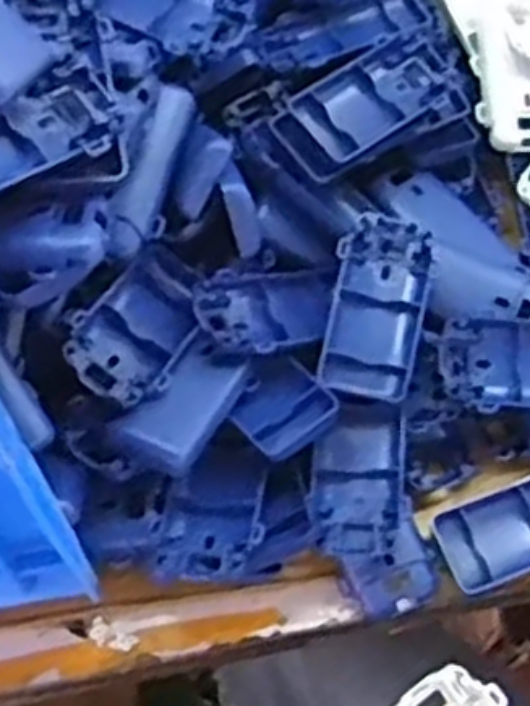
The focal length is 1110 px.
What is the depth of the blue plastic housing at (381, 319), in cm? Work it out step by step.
Edges: (391, 217), (362, 399)
Actual span ≈ 9.5 cm
Apparent span = √((391 − 362)² + (399 − 217)²) = 184 px
Distance = focal length × actual span ÷ apparent span = 1110 × 9.5 ÷ 184 = 57.3 cm
